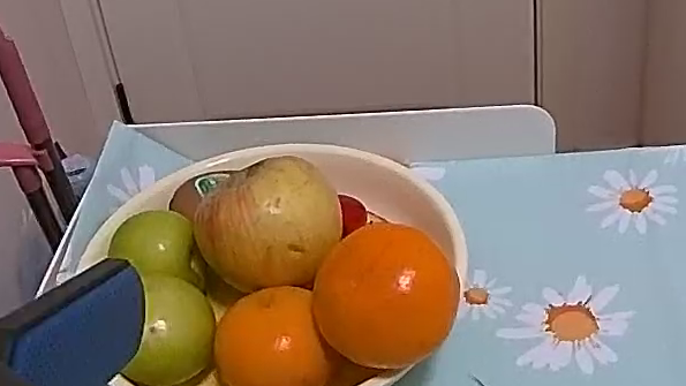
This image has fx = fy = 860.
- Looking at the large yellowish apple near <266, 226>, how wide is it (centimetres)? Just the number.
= 7.0
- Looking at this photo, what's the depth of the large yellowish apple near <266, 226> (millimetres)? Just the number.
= 384
